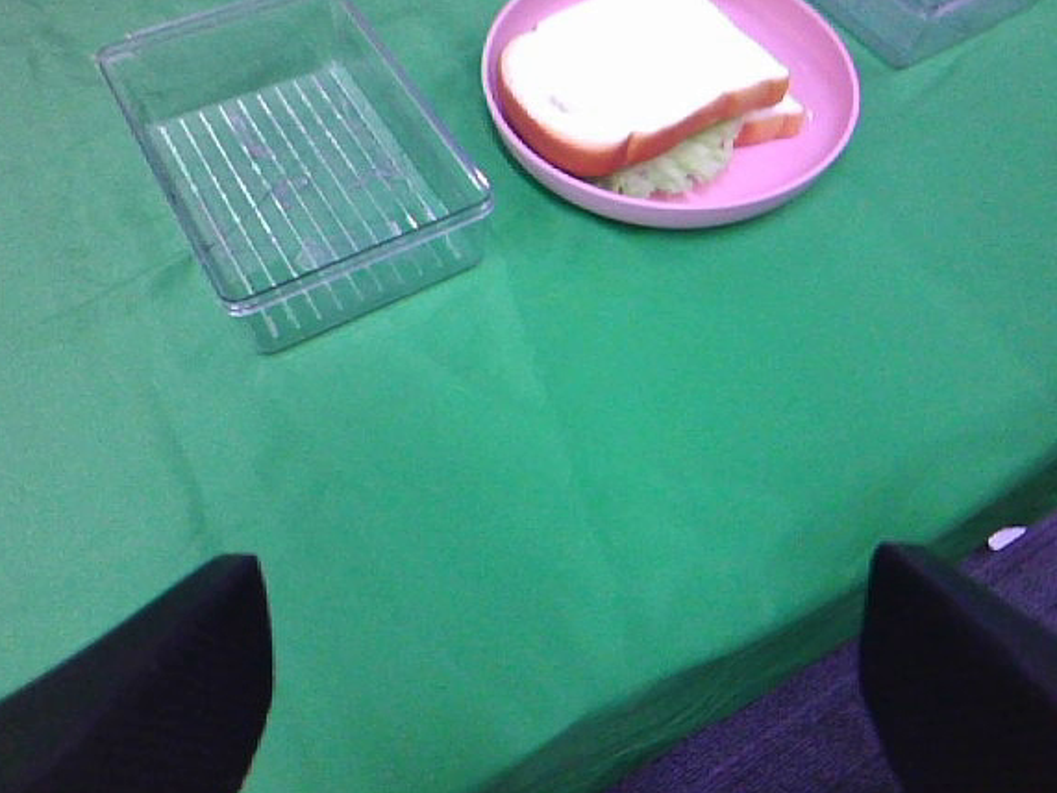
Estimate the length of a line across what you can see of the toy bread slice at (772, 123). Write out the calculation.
Physical size: about 4.2 cm
Edges: (735, 141), (804, 108)
Size in the image = sqrt((804 - 735)^2 + (141 - 108)^2) = 76 px
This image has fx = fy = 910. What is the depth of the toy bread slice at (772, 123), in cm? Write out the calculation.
Distance = focal length * physical size / size in the image = 910 * 4.2 / 76 = 50.3 cm
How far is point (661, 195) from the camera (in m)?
0.488
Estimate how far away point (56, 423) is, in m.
0.410
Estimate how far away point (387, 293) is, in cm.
44.6
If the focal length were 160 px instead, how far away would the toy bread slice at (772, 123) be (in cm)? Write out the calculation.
Distance = focal length * physical size / size in the image = 160 * 4.2 / 76 = 8.8 cm
